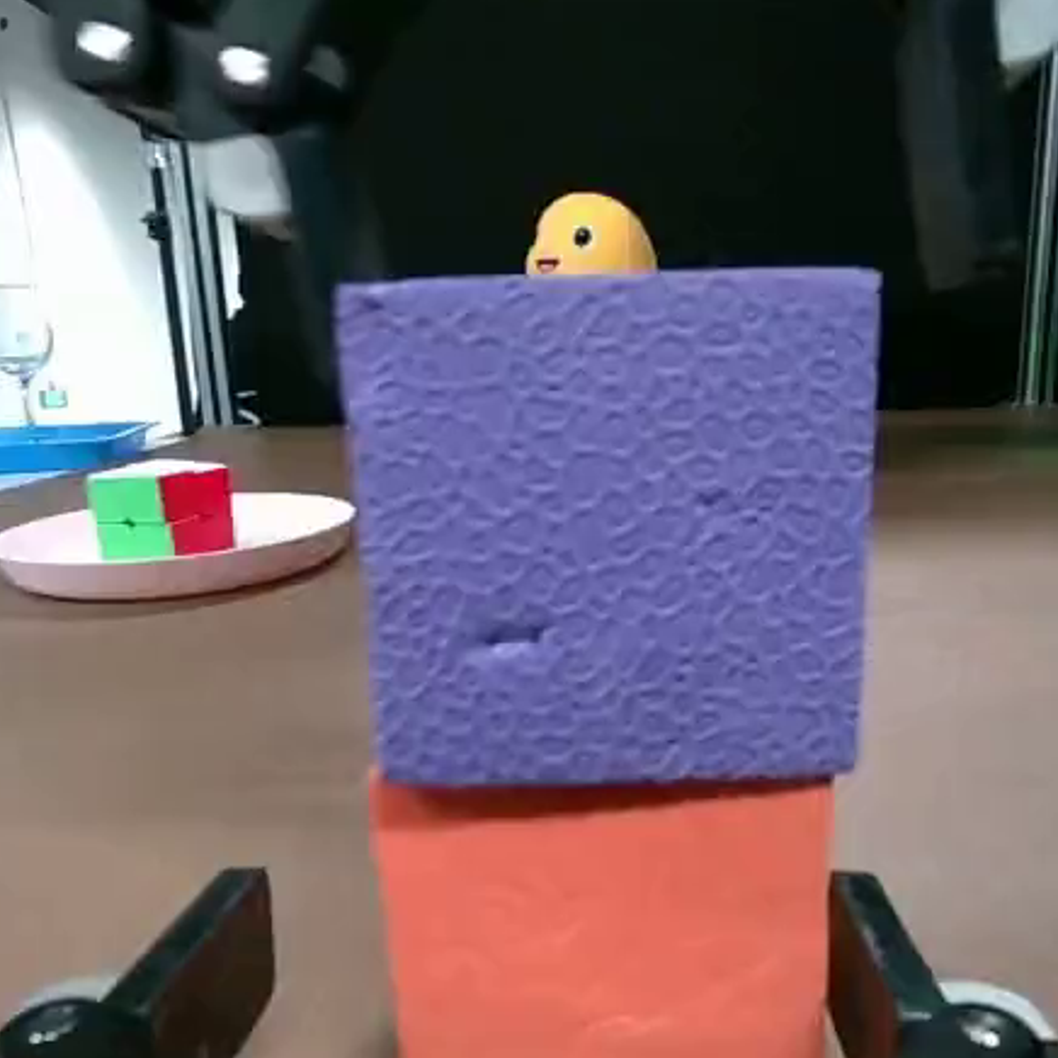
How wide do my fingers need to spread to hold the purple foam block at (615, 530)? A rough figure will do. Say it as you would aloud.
fifty-nine millimetres
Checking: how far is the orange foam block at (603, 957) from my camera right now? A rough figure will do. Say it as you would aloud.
one hundred twenty-five millimetres
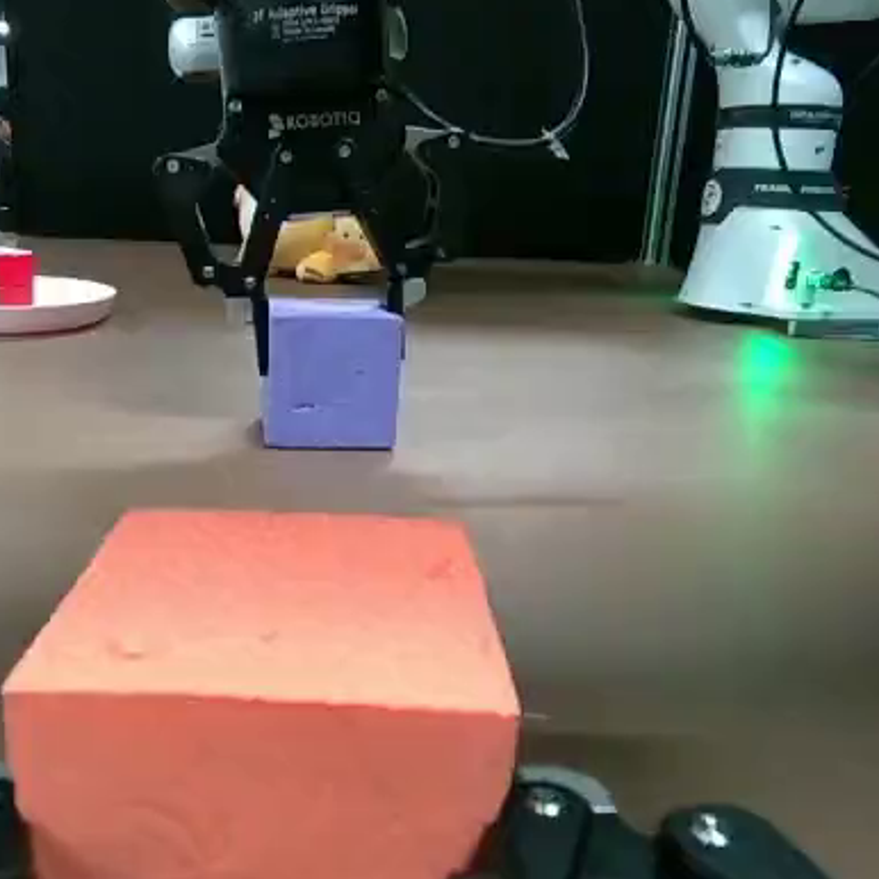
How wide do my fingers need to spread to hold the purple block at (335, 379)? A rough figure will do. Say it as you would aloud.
sixty-five millimetres
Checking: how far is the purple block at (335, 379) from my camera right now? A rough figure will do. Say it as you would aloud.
three hundred ninety-four millimetres
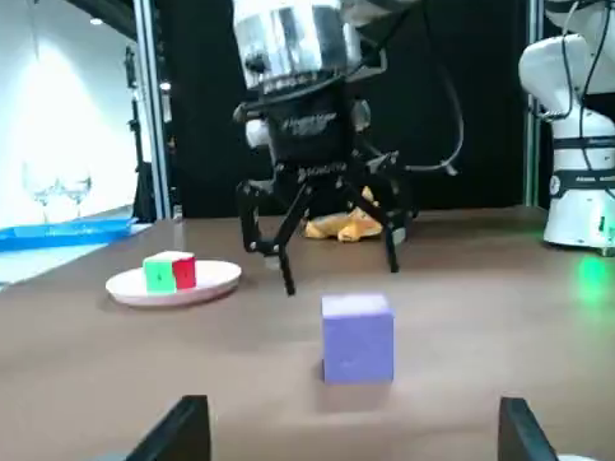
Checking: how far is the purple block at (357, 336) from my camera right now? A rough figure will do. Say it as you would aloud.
four hundred fifteen millimetres
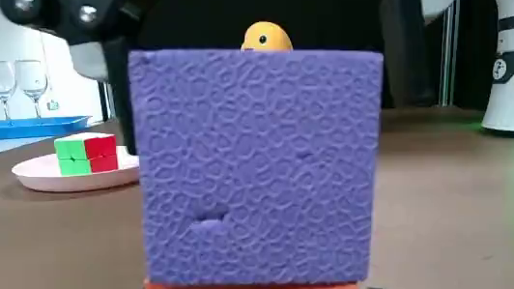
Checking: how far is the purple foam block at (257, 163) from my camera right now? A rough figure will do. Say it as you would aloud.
ninety-six millimetres
